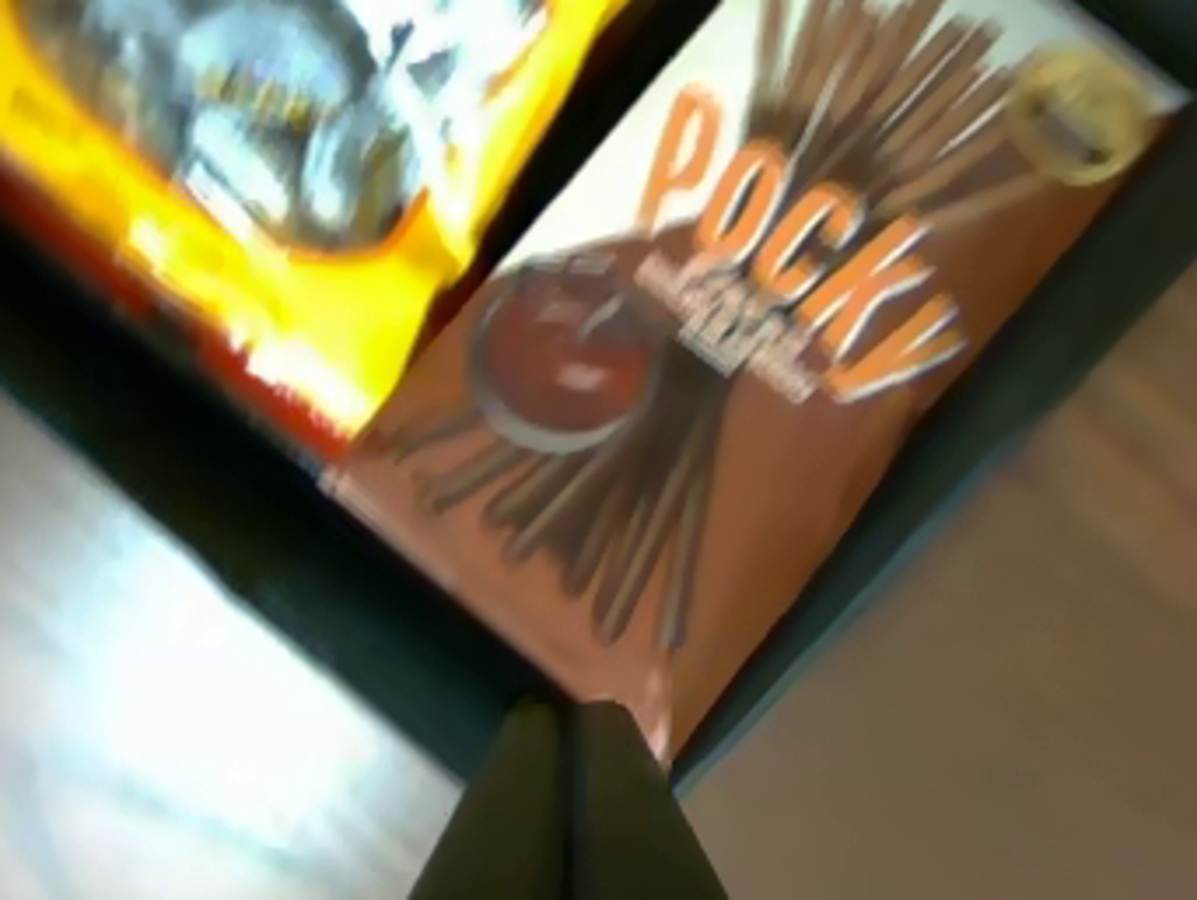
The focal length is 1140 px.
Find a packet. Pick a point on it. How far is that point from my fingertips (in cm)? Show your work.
Where the fingertips would meet: pixel (547, 794), depth ~ 9.5 cm
Packet: pixel (624, 450), depth ~ 20.7 cm
Forward = object depth - fingertip depth = 20.7 - 9.5 = 11.2 cm
Right of the fingertips ~ 1.4 cm
Down from the fingertips ~ -2.2 cm
Distance = sqrt(forward**2 + right**2 + down**2) = sqrt(11.2**2 + 1.4**2 + (-2.2)**2) = 11.5 cm
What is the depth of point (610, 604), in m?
0.211
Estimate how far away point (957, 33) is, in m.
0.195
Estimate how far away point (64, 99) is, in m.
0.203
